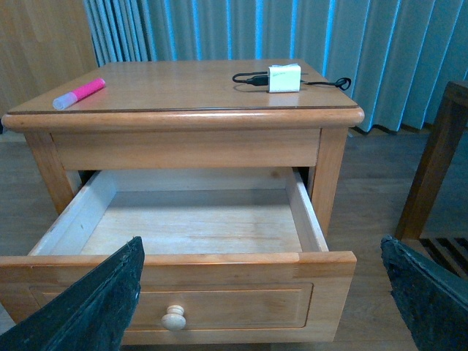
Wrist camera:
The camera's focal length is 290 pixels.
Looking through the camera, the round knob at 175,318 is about 29.5 cm away.
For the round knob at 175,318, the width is 2.2 cm.
